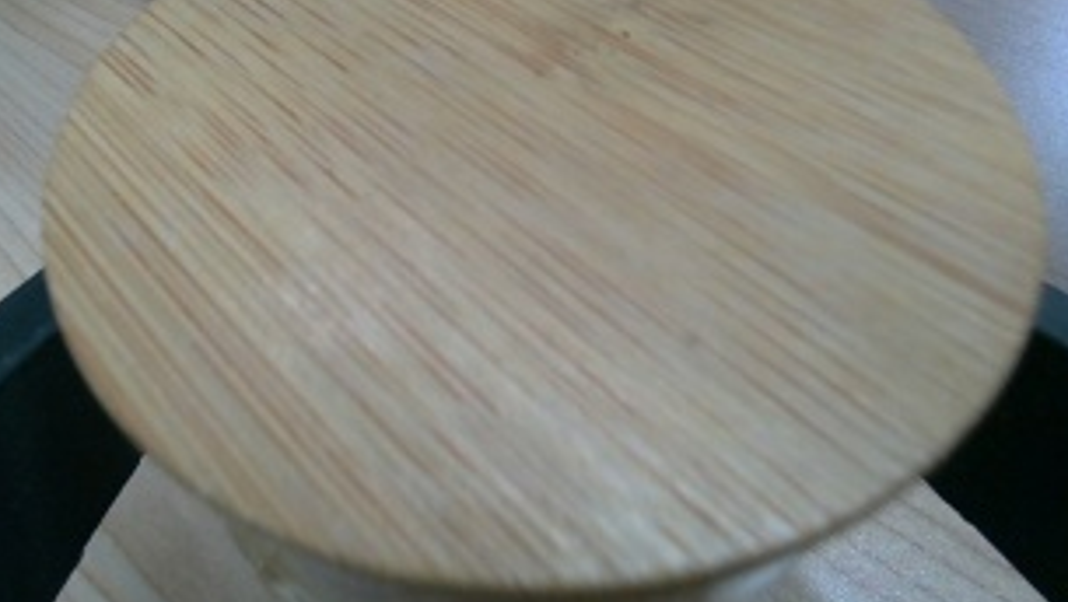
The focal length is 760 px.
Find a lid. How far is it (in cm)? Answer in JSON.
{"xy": [548, 222], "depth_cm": 5.9}
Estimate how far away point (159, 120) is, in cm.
6.9
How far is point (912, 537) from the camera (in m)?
0.120
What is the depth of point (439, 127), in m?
0.066
